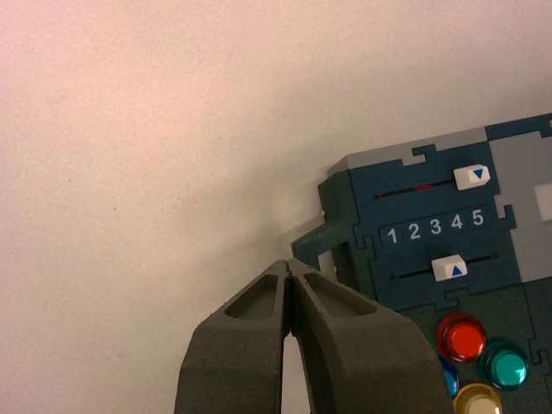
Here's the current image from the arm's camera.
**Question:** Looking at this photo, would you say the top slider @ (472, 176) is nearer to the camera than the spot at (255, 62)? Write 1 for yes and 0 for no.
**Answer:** 1

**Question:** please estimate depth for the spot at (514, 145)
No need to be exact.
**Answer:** 10 inches

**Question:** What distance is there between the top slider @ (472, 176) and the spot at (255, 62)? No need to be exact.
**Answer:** 8 inches

